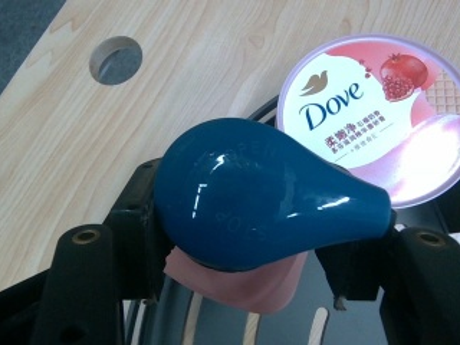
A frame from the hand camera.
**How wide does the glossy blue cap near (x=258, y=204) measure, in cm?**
4.8 cm

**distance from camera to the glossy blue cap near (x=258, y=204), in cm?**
7.4 cm

